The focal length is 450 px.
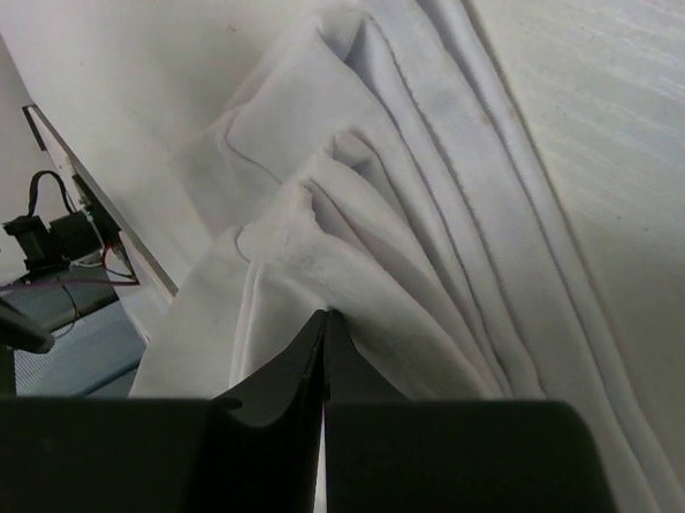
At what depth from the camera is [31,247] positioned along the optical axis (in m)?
0.57

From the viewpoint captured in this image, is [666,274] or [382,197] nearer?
[666,274]

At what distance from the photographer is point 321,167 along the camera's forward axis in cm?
11.8

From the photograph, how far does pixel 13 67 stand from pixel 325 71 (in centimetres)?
88.0

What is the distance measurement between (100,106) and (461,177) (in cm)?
36.0

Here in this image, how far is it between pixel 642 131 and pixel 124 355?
4120mm

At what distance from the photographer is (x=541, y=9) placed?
0.08m

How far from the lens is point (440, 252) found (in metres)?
0.11

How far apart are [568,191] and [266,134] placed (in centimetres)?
8.8

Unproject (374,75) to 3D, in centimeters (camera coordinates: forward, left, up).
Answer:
(11.0, -0.8, 4.4)

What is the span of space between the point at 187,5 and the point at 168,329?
126mm

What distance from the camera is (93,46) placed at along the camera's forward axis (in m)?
0.31

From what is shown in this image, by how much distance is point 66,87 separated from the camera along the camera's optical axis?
17.92 inches

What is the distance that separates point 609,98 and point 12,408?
89 mm

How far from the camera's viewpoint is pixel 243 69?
16.5 cm

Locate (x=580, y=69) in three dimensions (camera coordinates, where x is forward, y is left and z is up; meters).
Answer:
(0.077, -0.041, 0.032)

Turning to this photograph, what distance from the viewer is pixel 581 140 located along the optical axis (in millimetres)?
81

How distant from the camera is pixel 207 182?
0.677 feet

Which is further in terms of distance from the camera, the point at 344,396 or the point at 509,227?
the point at 509,227

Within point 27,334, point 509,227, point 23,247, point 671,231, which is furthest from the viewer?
point 23,247

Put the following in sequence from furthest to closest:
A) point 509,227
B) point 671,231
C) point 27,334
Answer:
point 27,334, point 509,227, point 671,231

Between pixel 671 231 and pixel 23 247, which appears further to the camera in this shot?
pixel 23 247

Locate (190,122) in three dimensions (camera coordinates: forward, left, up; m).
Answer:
(0.229, 0.077, 0.067)
